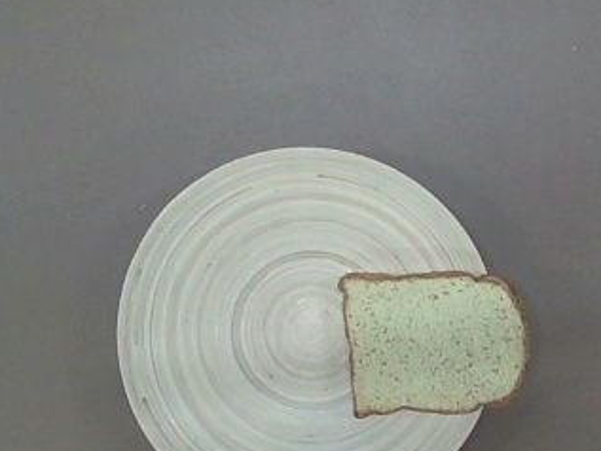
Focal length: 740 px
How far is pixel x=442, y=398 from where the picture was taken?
55.7 centimeters
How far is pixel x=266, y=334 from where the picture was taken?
61.0 centimeters
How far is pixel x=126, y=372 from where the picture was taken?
59.3 centimeters
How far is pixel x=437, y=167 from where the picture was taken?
59.6 centimeters
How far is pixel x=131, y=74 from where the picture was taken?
61.6 centimeters
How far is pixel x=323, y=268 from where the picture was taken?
60.0 centimeters
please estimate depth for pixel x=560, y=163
58.3 centimeters
